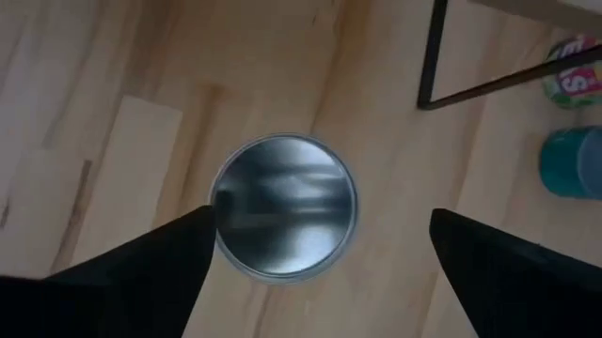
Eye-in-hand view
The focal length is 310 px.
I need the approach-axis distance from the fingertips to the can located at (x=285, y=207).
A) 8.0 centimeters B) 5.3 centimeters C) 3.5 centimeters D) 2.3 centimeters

D

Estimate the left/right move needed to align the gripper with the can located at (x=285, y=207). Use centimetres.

left: 1.8 centimeters

